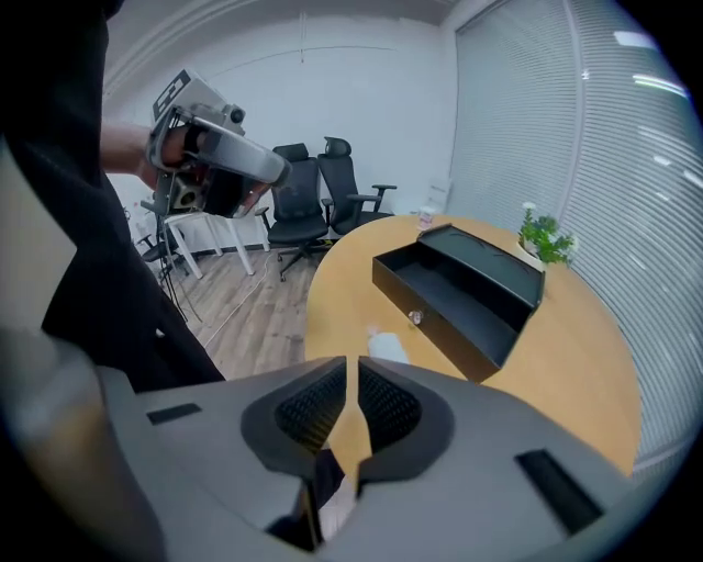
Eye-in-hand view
Question: Please determine whether the surface at (379, 407) is closer to the camera than the surface at (412, 296). Answer yes or no.
Answer: Yes.

Question: Need depth of the small shiny catch from the camera. Give it in millimeters. Roughly is fine.
Answer: Maybe 218 millimetres.

